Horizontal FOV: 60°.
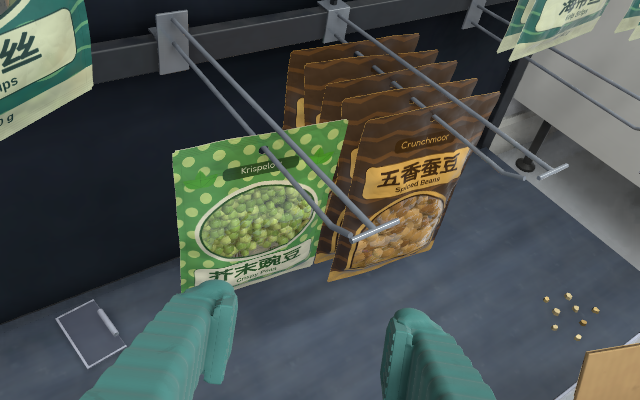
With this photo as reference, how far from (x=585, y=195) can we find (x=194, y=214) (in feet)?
3.338

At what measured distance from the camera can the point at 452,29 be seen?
74.5 cm

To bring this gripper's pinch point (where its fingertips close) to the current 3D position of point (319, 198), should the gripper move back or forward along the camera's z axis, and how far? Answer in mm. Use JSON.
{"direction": "forward", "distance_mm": 163}

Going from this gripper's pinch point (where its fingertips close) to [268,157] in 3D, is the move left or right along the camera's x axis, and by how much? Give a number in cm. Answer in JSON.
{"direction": "left", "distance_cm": 3.1}

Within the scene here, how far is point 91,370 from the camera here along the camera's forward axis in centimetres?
60.1

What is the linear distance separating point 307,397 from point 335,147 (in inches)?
12.70

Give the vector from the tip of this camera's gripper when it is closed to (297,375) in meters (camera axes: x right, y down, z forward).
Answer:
(-0.020, 0.126, 0.338)

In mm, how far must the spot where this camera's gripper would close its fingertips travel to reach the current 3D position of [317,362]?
372

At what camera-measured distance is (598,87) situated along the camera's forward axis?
3.201 ft

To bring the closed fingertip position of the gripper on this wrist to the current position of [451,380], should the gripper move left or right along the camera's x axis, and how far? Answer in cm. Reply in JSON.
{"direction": "right", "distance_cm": 5.3}

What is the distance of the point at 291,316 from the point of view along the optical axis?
0.687 m

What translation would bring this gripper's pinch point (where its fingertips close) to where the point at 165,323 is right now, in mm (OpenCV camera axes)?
(-55, -26, -76)

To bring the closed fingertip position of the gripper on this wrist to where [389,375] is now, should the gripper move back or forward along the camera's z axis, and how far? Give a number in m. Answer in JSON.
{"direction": "back", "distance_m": 0.033}

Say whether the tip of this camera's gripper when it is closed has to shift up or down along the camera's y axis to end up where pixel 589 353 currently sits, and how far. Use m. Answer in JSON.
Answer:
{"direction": "down", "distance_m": 0.050}

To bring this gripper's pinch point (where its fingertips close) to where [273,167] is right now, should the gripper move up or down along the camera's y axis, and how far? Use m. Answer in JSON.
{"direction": "up", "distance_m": 0.099}

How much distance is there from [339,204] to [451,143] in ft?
0.417

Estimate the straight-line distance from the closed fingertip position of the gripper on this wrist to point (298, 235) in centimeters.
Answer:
18.2

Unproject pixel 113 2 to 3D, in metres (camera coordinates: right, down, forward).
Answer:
(-0.173, -0.165, 0.459)

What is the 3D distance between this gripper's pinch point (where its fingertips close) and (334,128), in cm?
17.6

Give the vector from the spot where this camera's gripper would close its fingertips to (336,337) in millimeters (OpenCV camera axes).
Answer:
(26, 94, 381)
